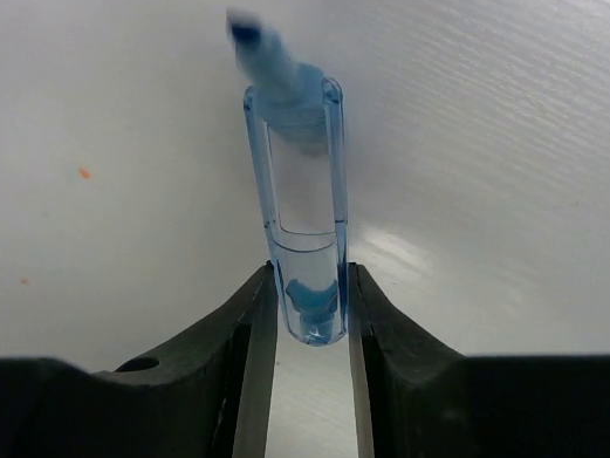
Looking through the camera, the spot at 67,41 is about 166mm away.
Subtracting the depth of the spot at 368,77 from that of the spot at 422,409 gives -107mm.
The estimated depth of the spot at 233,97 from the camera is 164mm.
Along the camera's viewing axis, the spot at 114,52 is 165mm out.
